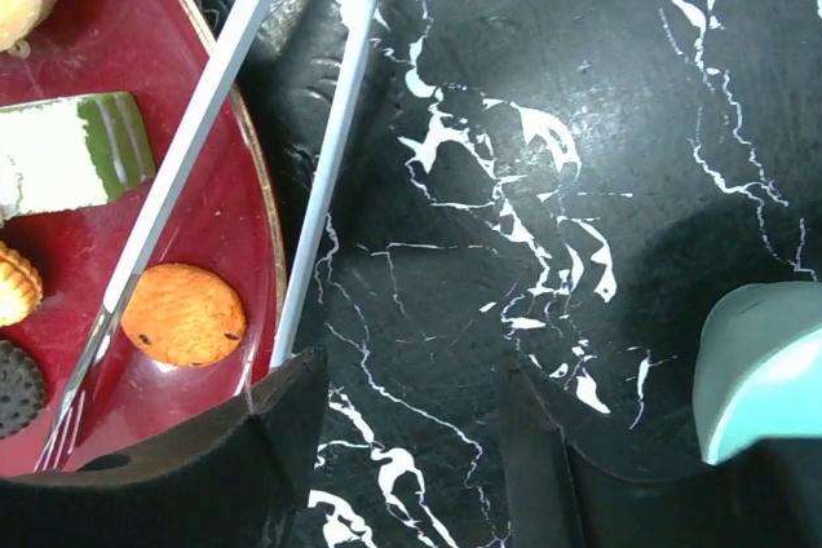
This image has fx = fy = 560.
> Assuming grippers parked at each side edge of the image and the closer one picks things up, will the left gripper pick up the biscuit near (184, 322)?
yes
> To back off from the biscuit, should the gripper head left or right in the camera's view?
right
